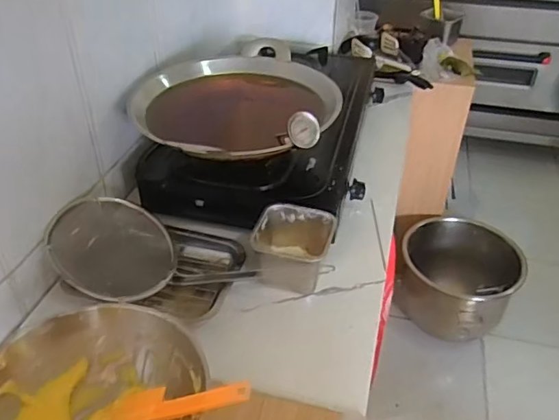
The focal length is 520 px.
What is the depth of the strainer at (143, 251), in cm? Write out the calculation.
Endpoints: (45, 232), (236, 278)
Actual size ≈ 30.5 cm
Size in pixels = √((236 - 45)² + (278 - 232)²) = 196 px
Depth = focal length · actual size / size in pixels = 520 · 30.5 / 196 = 80.9 cm
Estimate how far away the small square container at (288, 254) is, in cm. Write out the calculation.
Endpoints: (303, 206), (275, 287)
Actual size ≈ 13.5 cm
Size in pixels = √((303 - 275)² + (287 - 206)²) = 86 px
Depth = focal length · actual size / size in pixels = 520 · 13.5 / 86 = 81.6 cm
